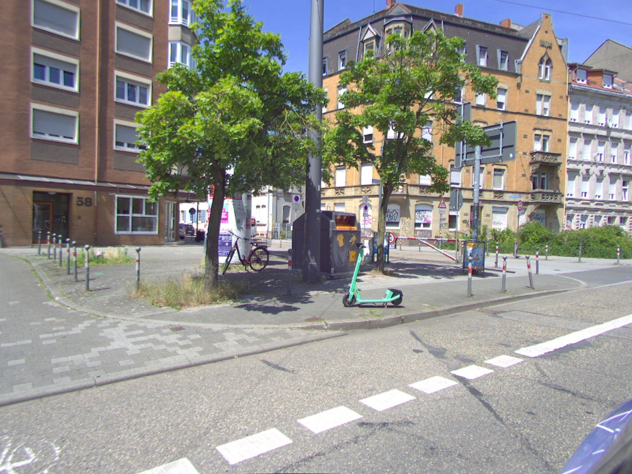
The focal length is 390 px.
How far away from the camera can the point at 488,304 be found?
8.73 metres

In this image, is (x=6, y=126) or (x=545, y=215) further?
(x=545, y=215)

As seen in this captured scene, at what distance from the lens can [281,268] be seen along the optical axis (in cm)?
1246

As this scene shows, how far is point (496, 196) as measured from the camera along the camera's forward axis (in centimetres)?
3541

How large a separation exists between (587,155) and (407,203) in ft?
67.9

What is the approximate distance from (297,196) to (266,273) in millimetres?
33663

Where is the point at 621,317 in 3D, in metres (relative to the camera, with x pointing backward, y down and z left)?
(-7.66, 1.44, -5.66)

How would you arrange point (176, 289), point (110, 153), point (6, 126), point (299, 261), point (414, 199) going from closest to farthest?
point (176, 289) → point (299, 261) → point (6, 126) → point (110, 153) → point (414, 199)

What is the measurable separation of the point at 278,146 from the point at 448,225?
27455 millimetres

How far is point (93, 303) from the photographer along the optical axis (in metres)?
7.00

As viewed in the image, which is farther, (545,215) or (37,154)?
(545,215)

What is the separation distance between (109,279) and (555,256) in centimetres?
2325

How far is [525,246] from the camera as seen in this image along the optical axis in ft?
87.3

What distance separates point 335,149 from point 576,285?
321 inches

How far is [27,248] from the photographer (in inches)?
726

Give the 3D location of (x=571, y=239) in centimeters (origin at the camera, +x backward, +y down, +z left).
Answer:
(-2469, 18, -1545)

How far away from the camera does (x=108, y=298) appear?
7285mm

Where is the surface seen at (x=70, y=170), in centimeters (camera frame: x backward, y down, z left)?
(-2026, -342, 1317)

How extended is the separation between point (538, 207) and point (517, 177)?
3668mm

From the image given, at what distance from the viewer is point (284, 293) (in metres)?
8.32

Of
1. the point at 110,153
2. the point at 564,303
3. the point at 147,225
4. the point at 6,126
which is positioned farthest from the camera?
the point at 147,225

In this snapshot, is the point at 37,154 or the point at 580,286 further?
the point at 37,154

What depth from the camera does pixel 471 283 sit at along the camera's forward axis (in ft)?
36.0
